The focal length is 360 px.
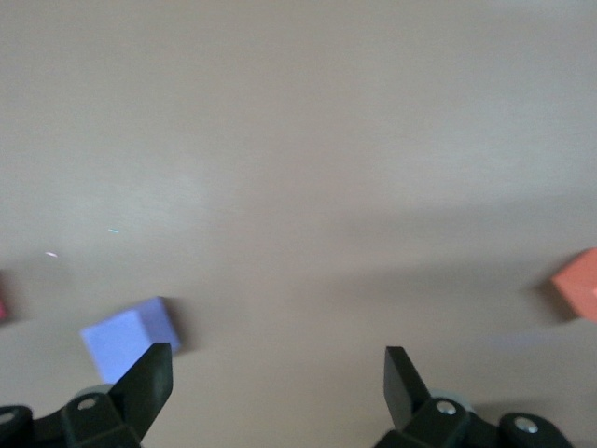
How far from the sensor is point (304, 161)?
40.9cm

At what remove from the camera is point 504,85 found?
408mm

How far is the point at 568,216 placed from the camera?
417 millimetres

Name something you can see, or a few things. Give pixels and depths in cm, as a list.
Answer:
- orange block [580, 284]: 38.1 cm

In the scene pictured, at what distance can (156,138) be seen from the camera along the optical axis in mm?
405

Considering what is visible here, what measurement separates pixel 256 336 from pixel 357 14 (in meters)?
0.383

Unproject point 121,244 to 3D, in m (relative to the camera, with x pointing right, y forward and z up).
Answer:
(-0.205, 0.411, -0.018)

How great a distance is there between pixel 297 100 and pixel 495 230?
0.273 metres

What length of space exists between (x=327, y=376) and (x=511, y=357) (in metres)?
0.219

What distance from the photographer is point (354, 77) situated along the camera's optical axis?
15.95 inches

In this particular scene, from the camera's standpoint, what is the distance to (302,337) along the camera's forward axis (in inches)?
16.54

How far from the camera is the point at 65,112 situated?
40.2 cm

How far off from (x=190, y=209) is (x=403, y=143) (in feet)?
0.829

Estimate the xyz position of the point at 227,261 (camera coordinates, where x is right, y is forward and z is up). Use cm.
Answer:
(-8.5, 41.4, -3.9)

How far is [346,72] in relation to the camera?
40.5 cm
